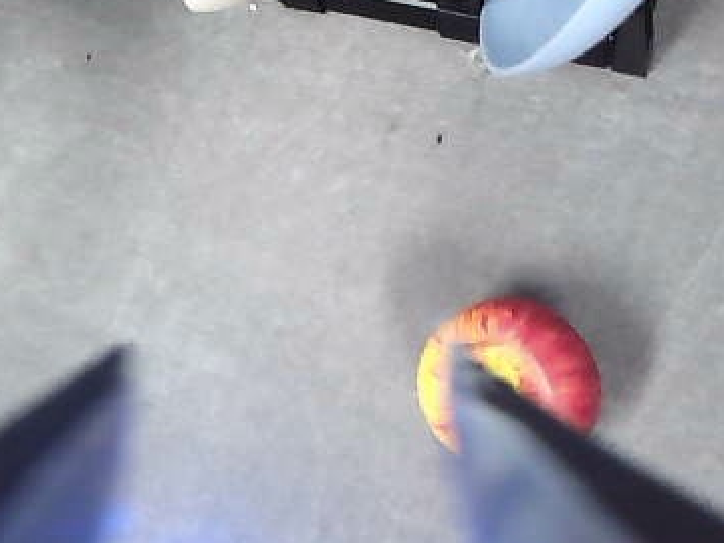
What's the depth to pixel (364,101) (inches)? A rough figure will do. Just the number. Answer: 18
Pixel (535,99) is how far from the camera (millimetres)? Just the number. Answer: 439
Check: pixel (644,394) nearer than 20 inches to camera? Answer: Yes
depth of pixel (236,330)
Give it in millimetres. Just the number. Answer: 466
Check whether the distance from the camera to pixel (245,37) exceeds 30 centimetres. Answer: Yes
